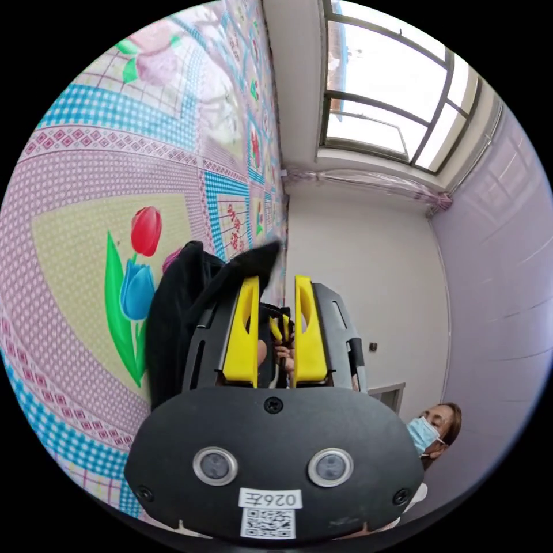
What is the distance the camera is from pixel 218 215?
0.295 m

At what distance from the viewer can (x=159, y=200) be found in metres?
0.140

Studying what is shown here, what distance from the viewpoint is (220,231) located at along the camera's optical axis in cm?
31.2

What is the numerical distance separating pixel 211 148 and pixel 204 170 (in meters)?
0.057

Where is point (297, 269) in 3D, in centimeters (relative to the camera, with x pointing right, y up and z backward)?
(20.1, 13.6, -176.4)

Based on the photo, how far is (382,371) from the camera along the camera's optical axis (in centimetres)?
139.5

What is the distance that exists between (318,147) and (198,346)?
190.4 centimetres

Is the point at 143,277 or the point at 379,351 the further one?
the point at 379,351

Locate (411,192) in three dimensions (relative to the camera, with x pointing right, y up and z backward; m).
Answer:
(1.659, 1.127, -1.441)

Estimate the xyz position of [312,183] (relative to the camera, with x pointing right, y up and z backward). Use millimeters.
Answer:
(386, 1143, -1652)

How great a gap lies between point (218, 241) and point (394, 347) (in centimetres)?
197.9

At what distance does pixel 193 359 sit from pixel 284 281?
1.699 meters

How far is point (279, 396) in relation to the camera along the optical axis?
4.9 centimetres

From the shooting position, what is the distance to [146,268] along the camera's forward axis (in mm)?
133

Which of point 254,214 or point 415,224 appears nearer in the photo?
point 254,214

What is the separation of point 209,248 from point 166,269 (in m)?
0.127

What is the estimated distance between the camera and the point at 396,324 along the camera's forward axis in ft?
4.961

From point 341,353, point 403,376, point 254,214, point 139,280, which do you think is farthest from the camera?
point 403,376

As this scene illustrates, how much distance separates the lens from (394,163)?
134.6 centimetres

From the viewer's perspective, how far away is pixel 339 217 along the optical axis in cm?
184.2

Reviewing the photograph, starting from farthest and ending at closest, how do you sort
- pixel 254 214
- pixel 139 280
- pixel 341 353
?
pixel 254 214 → pixel 139 280 → pixel 341 353

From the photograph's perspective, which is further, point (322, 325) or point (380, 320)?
point (380, 320)

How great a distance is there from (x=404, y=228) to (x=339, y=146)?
1351mm
